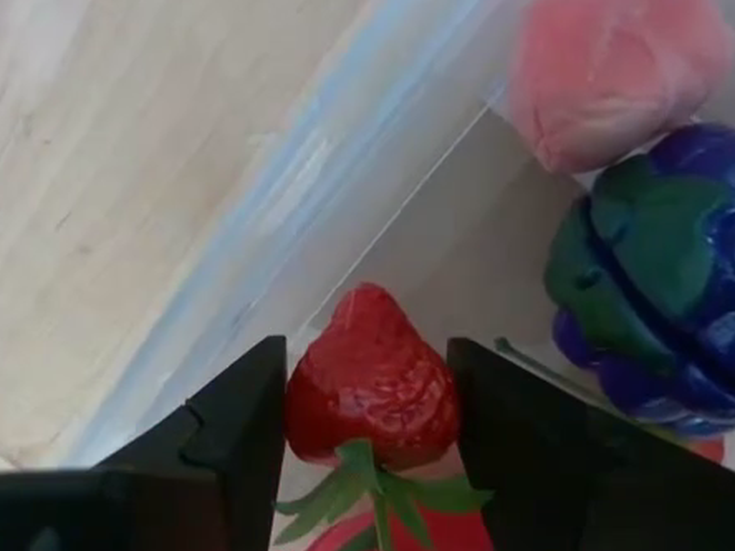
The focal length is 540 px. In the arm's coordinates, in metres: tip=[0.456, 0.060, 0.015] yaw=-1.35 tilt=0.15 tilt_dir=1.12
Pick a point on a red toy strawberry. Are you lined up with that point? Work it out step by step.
Red toy strawberry: at (371, 397)
Going straight down, the gripper lands at: (375, 365)
Offset right in the image: about 0.000 m
Offset up in the image: about 0.005 m, after correcting for the viewing angle (in raw pixels, the point is below the landing spot)
Image right, in the arm's axes = (cos(yaw), sin(yaw)) = (cos(-1.35), sin(-1.35)) = (0.219, -0.976)
Image up, in the arm's axes = (-sin(yaw), cos(yaw)) = (0.976, 0.219)
Move = offset right * image right + offset up * image up = 0.000 * (0.219, -0.976) + 0.005 * (0.976, 0.219) = (0.005, 0.001) m
Goal = tip + move = (0.456, 0.060) + (0.005, 0.001) = (0.461, 0.061) m
Length of the move = sqrt(0.005^2 + 0.001^2) = 0.005 m
Lined up (within 0.02 m)? 0.005 < 0.02, so yes
